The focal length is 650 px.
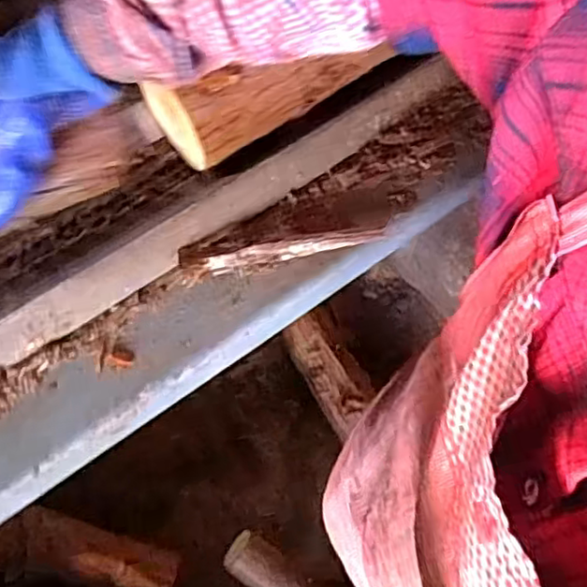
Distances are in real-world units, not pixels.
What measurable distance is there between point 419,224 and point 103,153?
0.286m

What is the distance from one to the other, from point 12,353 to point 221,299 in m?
0.169

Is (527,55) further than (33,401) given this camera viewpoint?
No

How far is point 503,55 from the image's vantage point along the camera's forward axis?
0.951ft

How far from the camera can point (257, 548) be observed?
3.550 feet

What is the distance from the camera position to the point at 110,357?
20.16 inches

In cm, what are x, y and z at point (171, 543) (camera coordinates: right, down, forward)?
(-23.2, 47.0, 125.2)

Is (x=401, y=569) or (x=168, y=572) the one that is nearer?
(x=401, y=569)

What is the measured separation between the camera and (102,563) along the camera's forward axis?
3.942ft

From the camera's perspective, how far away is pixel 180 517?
1283mm

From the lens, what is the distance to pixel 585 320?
232 millimetres

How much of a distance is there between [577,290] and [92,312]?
15.51 inches

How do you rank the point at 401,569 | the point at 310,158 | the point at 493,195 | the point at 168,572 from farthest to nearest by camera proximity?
the point at 168,572
the point at 310,158
the point at 401,569
the point at 493,195

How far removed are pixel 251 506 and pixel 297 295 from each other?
894 mm

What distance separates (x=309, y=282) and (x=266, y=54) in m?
0.198

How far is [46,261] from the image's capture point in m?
0.554

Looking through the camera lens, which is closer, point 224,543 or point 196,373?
point 196,373

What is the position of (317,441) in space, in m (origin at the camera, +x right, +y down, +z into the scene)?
(0.051, 0.311, 1.400)

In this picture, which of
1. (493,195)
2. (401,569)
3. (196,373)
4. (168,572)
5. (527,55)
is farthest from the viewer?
(168,572)

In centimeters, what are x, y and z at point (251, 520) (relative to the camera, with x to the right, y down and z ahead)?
(-8.5, 44.5, 131.0)

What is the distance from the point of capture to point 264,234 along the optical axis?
0.559 m

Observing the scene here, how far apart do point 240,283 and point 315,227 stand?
8.5cm

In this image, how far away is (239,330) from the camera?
0.525 meters
